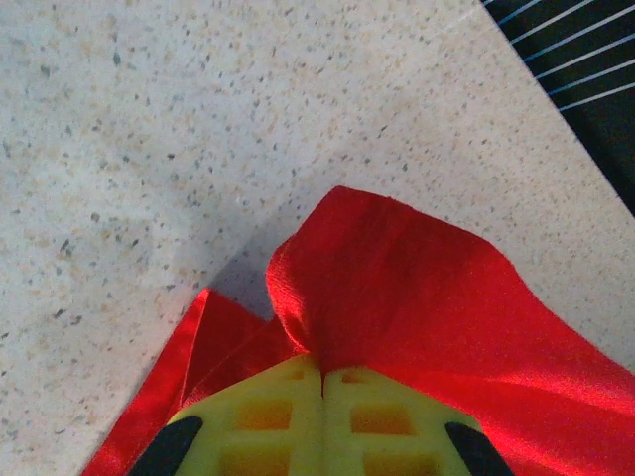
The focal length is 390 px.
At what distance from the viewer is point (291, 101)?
0.647 ft

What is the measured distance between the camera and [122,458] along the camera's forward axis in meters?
0.152

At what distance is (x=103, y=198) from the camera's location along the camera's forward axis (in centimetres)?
15.6

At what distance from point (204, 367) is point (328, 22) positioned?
0.187 m

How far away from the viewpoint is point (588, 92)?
0.968 ft

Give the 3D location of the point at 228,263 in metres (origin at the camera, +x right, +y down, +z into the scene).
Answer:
(-0.041, 0.012, 0.179)

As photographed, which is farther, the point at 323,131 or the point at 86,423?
the point at 323,131

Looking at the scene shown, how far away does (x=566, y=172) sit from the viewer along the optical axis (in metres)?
0.309

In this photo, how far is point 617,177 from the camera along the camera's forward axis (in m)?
0.345

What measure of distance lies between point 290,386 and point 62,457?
131 mm

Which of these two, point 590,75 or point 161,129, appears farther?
point 590,75

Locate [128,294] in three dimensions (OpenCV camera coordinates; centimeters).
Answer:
(-7.8, 2.3, 15.9)

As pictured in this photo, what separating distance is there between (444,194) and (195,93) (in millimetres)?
157

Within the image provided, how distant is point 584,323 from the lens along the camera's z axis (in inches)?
12.40

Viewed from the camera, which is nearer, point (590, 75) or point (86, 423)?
point (86, 423)

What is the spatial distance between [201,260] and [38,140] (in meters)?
0.078

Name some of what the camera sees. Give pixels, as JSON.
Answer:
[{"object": "t-shirt", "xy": [397, 288]}]

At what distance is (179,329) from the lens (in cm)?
16.7
